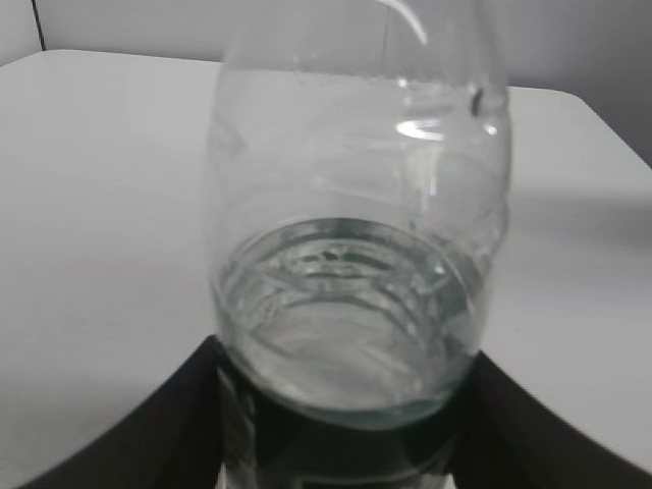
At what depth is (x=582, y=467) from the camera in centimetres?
6.4

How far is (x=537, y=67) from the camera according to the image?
1.840 feet

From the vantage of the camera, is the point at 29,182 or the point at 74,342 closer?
the point at 74,342

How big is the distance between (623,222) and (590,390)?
0.162 meters

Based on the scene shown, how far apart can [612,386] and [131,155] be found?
0.317 metres

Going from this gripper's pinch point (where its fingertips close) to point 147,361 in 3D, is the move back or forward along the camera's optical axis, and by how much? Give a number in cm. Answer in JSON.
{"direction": "forward", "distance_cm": 9.1}

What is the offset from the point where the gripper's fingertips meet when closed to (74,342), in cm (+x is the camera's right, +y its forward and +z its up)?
(-11.0, 9.4, -1.5)

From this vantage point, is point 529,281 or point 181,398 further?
point 529,281

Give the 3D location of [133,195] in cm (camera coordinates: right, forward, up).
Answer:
(-12.2, 31.3, 2.2)

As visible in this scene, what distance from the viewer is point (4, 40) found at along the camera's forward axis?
522 millimetres

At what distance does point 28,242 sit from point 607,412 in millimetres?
281

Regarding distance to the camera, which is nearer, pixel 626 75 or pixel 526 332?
pixel 526 332

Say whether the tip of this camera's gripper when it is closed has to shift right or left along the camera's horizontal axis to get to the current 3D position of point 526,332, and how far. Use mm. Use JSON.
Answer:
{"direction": "right", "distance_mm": 87}

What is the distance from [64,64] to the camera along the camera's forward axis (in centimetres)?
47.0

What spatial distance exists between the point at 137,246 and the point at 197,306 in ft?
0.190

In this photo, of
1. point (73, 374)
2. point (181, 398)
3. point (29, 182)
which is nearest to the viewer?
point (181, 398)

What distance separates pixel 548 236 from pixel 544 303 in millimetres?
64

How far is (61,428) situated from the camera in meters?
0.182

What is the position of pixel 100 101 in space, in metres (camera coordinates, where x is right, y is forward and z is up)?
(-0.190, 0.419, 0.107)

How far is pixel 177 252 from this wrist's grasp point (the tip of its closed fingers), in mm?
177

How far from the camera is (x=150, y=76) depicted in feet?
1.567

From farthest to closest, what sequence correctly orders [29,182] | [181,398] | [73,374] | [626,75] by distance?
[626,75] → [29,182] → [73,374] → [181,398]

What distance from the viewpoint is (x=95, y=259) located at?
259 millimetres

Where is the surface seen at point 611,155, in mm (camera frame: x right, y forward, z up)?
(233, 416, 62)

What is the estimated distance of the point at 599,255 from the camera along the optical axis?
0.952ft

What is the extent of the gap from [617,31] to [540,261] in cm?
39.3

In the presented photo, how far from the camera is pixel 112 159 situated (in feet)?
1.132
